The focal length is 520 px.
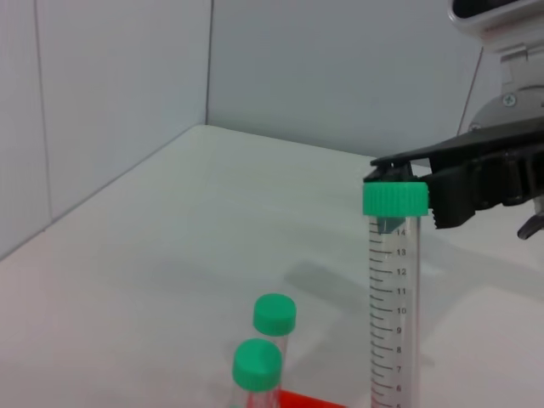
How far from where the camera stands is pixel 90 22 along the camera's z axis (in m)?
0.46

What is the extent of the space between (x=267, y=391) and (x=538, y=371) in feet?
0.94

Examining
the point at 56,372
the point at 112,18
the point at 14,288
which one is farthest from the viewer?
the point at 112,18

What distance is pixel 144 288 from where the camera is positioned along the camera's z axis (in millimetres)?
430

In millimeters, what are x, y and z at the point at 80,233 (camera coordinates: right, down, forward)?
(-174, 25, 487)

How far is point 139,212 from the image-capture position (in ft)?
1.76

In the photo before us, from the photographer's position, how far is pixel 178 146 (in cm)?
69.7

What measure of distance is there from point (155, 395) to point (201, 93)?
50.1 cm

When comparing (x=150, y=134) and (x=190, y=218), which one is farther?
(x=150, y=134)

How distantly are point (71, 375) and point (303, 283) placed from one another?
0.676ft

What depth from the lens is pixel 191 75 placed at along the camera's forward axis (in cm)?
70.2

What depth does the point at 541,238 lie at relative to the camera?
60.0 cm

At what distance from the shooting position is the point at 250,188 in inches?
24.33

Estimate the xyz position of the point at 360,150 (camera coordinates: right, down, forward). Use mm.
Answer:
(138, -81, 754)

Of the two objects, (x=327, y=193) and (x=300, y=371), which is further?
(x=327, y=193)

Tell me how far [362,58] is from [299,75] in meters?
0.09

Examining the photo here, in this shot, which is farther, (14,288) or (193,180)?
(193,180)

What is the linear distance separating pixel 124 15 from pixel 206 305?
295 mm

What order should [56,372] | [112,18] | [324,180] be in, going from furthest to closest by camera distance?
[324,180] → [112,18] → [56,372]

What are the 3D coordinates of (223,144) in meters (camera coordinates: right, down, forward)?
(-0.059, -0.088, 0.727)

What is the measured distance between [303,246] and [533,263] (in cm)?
24.4

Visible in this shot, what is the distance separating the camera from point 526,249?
574 mm

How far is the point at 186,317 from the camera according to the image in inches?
15.95
